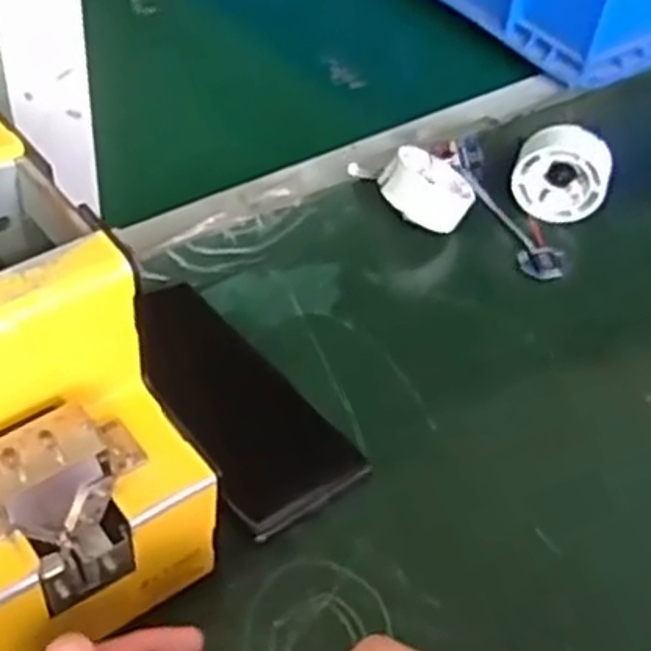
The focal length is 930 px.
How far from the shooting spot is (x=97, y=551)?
338mm

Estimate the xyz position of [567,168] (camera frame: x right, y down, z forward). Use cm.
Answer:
(14.6, -9.4, 59.7)

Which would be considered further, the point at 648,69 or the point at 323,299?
the point at 648,69

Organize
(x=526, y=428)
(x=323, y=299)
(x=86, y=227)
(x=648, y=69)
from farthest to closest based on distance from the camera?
1. (x=648, y=69)
2. (x=323, y=299)
3. (x=526, y=428)
4. (x=86, y=227)

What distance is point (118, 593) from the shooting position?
0.360m

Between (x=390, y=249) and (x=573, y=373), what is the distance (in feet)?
0.437

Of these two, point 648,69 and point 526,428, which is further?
point 648,69

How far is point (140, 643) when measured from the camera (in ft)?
0.979

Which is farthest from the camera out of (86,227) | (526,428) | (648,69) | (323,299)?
(648,69)

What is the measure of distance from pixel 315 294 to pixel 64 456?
0.239m

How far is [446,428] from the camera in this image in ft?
1.577

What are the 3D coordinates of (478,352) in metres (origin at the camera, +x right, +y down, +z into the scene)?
(0.082, 0.017, 0.524)

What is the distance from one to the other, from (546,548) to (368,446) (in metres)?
0.097

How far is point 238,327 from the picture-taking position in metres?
0.518

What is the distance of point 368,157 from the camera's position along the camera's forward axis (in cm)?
62.8

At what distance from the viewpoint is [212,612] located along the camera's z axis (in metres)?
0.392

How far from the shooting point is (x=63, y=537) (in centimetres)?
33.2

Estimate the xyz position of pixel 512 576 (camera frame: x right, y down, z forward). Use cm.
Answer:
(8.2, 11.3, 41.7)

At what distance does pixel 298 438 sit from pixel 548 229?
250 millimetres

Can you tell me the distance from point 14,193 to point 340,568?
8.50 inches

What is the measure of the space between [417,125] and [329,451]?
0.901 ft

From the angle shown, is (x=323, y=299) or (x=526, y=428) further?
(x=323, y=299)

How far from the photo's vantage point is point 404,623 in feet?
1.316
